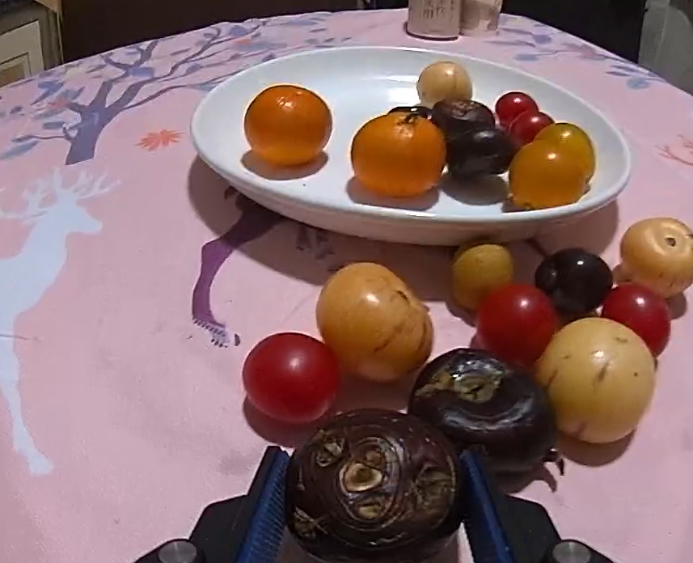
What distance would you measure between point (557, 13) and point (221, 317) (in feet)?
5.337

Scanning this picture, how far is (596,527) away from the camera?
12.4 cm

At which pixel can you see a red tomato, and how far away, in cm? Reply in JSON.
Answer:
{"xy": [291, 374], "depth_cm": 14.6}

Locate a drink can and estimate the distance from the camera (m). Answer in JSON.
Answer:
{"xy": [436, 3], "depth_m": 0.531}

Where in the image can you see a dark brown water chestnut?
(372, 493)

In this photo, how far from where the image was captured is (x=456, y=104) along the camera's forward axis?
0.293 meters

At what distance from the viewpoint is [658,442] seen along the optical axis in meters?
0.145

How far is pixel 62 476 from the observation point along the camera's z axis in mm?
136

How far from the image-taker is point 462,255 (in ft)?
0.624

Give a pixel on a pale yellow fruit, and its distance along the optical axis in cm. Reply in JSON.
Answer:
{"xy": [595, 380], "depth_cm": 13.3}

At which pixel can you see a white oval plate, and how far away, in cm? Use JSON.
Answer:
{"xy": [348, 81], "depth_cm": 36.5}

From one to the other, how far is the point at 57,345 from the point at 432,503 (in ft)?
0.539

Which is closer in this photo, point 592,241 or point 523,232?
point 523,232

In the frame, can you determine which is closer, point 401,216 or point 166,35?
point 401,216

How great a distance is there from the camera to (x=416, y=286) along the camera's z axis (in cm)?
20.8

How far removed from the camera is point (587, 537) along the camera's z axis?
0.121m

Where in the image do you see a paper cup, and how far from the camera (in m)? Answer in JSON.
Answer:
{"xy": [482, 3], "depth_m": 0.553}

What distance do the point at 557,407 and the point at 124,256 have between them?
0.202 metres

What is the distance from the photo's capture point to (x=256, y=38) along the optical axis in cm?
55.4

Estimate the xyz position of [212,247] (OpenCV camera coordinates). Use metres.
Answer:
(-0.063, -0.017, 0.230)

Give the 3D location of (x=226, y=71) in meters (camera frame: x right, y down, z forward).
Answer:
(-0.120, -0.211, 0.458)

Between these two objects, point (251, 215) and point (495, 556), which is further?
point (251, 215)

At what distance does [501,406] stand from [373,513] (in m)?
0.057
